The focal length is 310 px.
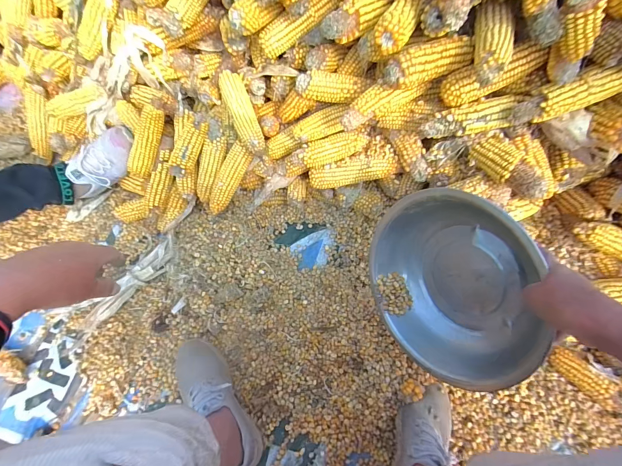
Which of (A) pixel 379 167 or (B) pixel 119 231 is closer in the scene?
(A) pixel 379 167

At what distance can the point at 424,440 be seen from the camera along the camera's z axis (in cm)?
48.8

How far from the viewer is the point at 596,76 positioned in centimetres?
43.2

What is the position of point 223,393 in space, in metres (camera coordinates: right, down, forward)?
(-0.152, 0.279, 0.530)

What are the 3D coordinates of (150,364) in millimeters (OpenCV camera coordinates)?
(-335, 274, 637)

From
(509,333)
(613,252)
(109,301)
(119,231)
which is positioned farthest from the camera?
(119,231)

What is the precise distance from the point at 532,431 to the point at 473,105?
575 mm

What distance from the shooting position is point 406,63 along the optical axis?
444 mm

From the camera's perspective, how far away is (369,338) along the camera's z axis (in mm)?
609

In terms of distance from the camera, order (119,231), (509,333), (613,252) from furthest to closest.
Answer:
(119,231) → (613,252) → (509,333)

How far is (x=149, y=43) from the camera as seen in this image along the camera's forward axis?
0.634m

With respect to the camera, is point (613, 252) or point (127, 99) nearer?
point (613, 252)

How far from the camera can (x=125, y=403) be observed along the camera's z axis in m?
0.610

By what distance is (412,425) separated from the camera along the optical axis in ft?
1.677

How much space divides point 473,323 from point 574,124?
0.347 meters

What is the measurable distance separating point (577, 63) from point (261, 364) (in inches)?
27.37

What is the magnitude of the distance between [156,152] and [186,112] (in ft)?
0.364

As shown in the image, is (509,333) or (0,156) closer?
(509,333)

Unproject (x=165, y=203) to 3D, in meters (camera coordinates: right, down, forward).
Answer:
(-0.337, -0.068, 0.709)

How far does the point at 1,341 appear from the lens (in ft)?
0.784

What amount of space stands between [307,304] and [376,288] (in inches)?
6.54

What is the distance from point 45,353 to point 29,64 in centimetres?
71.3

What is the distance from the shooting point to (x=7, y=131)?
898 mm
